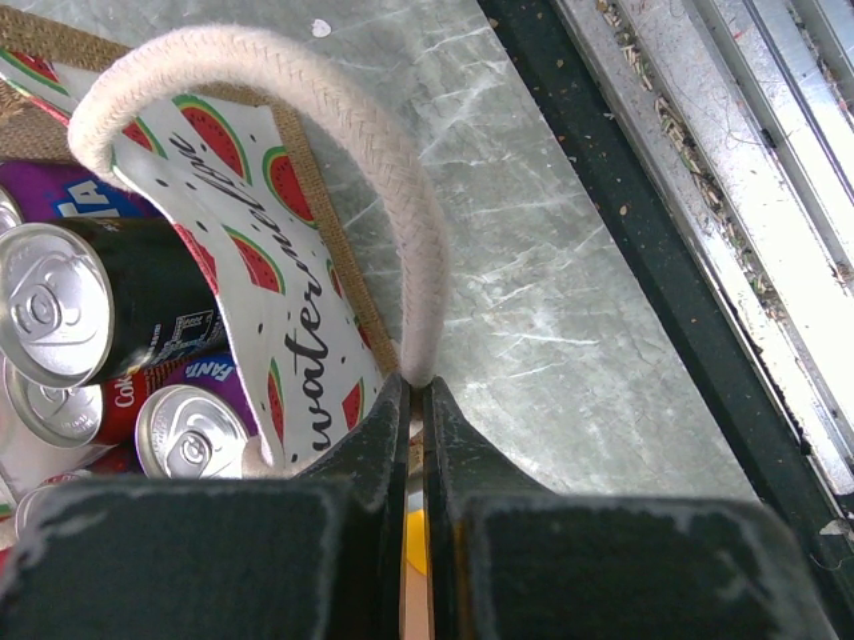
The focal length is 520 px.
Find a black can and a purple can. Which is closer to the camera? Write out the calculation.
Black can: at (108, 299), depth ≈ 15.5 cm
Purple can: at (40, 192), depth ≈ 20.8 cm
Depths: 15.5 < 20.8
Closer: black can
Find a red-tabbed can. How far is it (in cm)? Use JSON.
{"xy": [96, 414], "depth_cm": 21.0}
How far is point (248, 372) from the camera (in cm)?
15.2
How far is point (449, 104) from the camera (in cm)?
25.9
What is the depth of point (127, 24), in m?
0.30
